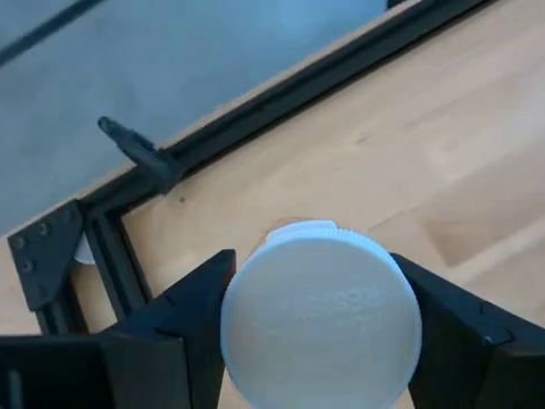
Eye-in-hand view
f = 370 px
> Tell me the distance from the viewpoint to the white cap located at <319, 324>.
approx. 8.1 cm
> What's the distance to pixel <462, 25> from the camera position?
approx. 25.8 cm
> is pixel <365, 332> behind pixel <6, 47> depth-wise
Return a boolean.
false
